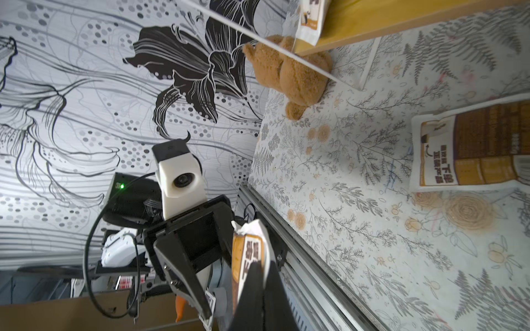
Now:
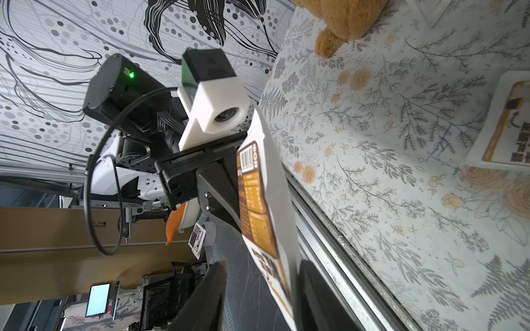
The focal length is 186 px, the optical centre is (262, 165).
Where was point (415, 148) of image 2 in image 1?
[374, 183]
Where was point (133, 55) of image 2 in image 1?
[144, 144]
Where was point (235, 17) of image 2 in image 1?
[224, 101]
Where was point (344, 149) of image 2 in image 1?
[323, 192]
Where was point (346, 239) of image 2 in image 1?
[342, 281]
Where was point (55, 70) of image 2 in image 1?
[82, 167]
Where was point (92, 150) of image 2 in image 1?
[106, 229]
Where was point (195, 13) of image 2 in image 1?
[191, 105]
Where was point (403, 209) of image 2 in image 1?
[379, 240]
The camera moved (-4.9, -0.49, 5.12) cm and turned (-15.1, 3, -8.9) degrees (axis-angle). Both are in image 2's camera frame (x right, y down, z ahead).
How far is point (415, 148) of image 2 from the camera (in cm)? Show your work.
Same point in image 1: (374, 183)
Lens distortion: small
Corrected for the turn = (374, 183) rotated by (15.1, -3, 8.9) degrees = (361, 150)
Parallax in x = 361 − 415 = -54 px
Pixels from centre = 361 − 262 = 99 px
Depth = (focal length × move right − pixels from centre × move ahead) ÷ parallax = (186 × (-4.9) − 99 × 5.12) ÷ (-54) = (-911.4 − 506.88) ÷ (-54) = -1418.28 ÷ (-54) = 26.3 cm
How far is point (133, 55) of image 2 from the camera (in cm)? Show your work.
Same point in image 1: (144, 144)
Lens distortion: small, but non-square pixels can throw off triangulation
Depth ≈ 52.8 cm
